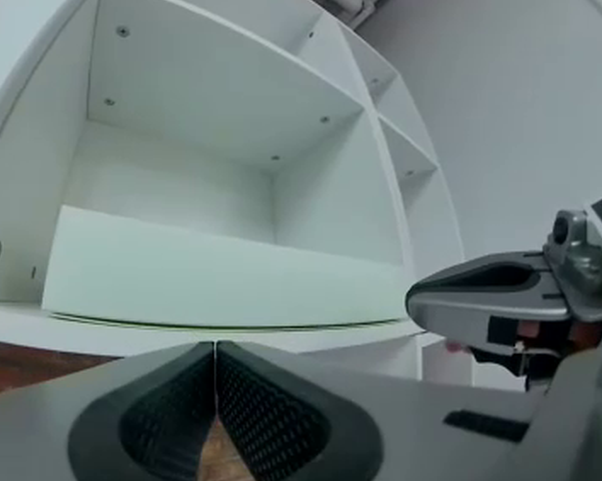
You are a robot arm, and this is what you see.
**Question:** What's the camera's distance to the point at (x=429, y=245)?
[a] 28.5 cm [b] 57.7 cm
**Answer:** [b]

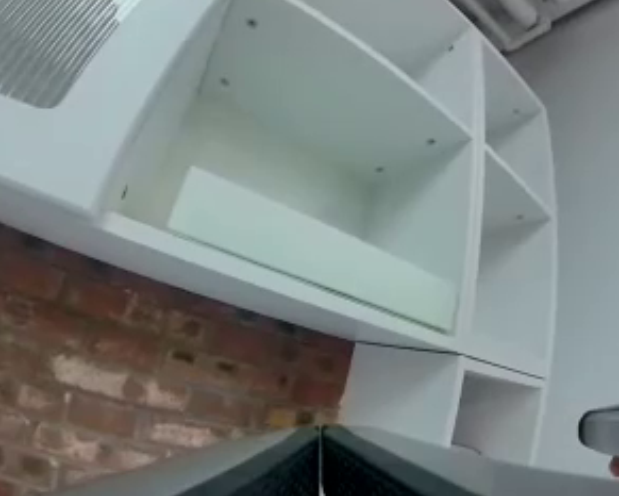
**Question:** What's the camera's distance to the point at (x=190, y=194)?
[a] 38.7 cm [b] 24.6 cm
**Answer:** [b]

